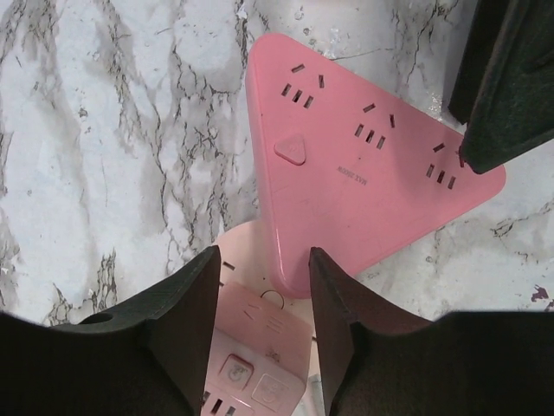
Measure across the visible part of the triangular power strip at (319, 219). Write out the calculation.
Real size ~ 11.5 cm
Opposite edges: (280, 291), (390, 94)
Apparent size = sqrt((390 - 280)**2 + (291 - 94)**2) = 226 px
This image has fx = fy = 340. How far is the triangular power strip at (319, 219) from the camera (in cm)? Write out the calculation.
Distance from the camera = focal length * real size / apparent size = 340 * 11.5 / 226 = 17.3 cm
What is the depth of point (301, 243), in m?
0.158
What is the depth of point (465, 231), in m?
0.210
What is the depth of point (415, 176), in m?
0.170
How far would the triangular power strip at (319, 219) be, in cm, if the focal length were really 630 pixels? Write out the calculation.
Distance from the camera = focal length * real size / apparent size = 630 * 11.5 / 226 = 32.1 cm
